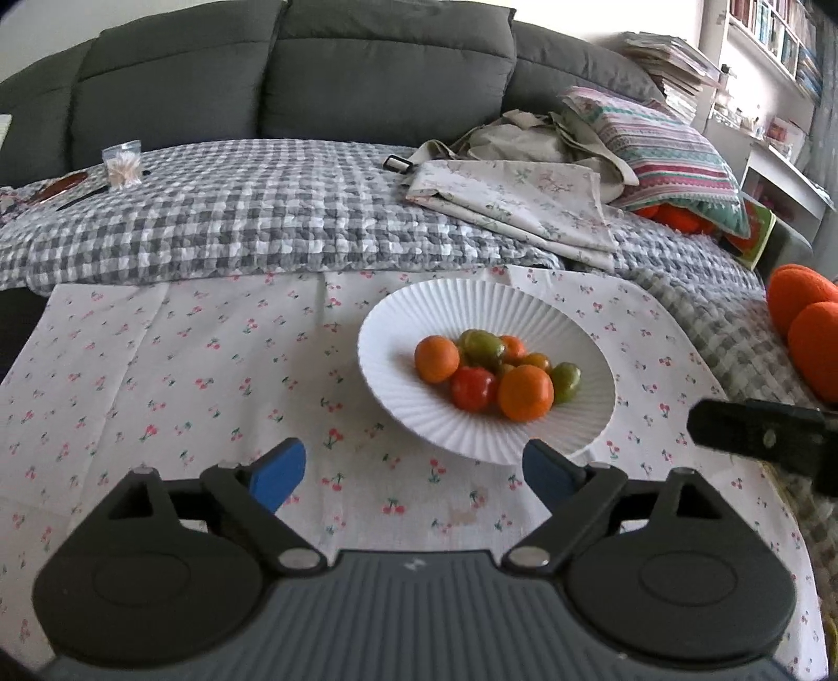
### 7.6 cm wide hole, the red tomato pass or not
Yes

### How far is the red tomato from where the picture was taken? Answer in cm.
Looks like 28.8 cm.

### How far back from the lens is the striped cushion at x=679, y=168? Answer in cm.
Somewhere near 53.8 cm.

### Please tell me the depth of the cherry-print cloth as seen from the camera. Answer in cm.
About 29.9 cm from the camera.

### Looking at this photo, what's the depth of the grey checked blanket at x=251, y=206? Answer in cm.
Its depth is about 42.6 cm.

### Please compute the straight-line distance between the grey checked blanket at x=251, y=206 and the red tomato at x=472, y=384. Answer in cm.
Somewhere around 34.5 cm.

